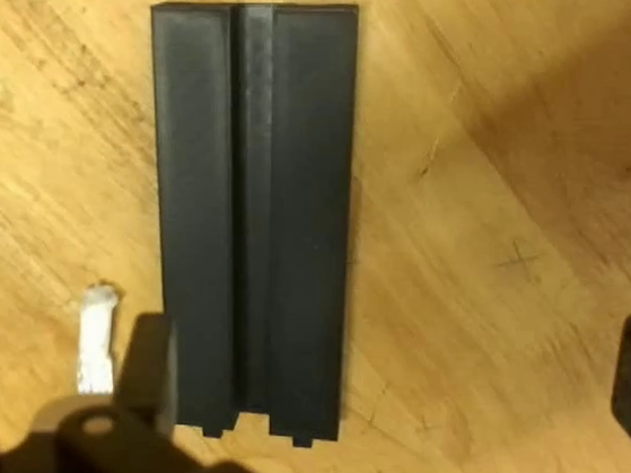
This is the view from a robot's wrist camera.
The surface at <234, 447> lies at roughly 333 mm from the camera.
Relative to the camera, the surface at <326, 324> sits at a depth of 297 mm.
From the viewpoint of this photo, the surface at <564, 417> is 310 mm away.
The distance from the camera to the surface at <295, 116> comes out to 269 mm.
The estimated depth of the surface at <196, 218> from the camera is 281 mm.
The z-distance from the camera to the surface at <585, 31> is 259 mm.
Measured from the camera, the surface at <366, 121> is 277 mm away.
